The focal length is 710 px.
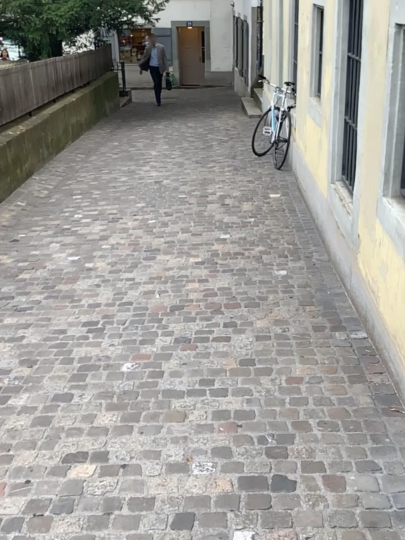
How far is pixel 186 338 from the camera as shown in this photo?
3800 millimetres

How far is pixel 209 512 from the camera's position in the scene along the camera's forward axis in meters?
2.37

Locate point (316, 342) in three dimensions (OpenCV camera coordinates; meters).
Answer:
(0.59, 0.37, 3.65)

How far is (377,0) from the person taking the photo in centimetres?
347

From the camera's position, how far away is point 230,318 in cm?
404

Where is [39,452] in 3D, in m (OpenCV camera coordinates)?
(-0.64, 0.72, 2.78)

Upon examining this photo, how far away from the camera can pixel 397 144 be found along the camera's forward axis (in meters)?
3.36

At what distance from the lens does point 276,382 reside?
3259mm

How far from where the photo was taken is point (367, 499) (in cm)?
239

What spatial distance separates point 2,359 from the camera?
3665 millimetres

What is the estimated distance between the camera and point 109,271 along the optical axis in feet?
16.3

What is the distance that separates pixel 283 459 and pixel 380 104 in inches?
73.5

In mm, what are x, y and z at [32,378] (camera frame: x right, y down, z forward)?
(-817, 524, 3423)

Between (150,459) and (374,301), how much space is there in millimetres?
1460
